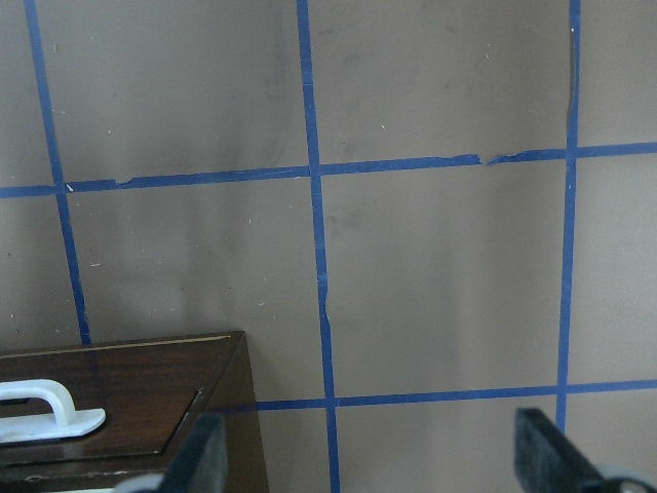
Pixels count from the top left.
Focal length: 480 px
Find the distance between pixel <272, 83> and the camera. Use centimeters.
Pixel <272, 83> appears at a camera distance of 43.3 centimeters.

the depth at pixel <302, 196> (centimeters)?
From the viewpoint of this photo, pixel <302, 196> is 45.5 centimeters away.

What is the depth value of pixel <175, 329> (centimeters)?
From where the picture was taken, pixel <175, 329> is about 48.4 centimeters away.

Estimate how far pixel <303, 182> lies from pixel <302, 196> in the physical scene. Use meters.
Between pixel <302, 196> and pixel <303, 182>, the distance is 0.014 meters.

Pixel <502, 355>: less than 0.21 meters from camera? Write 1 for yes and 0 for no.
0

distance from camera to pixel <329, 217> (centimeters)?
The estimated depth of pixel <329, 217> from the camera is 45.8 centimeters.

